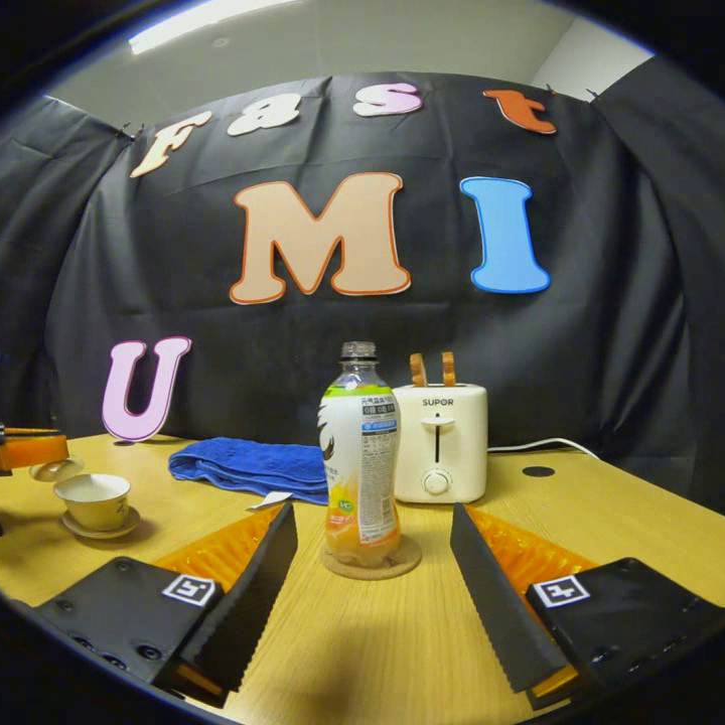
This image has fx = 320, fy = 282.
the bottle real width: 5.6 cm
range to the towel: 48.0 cm
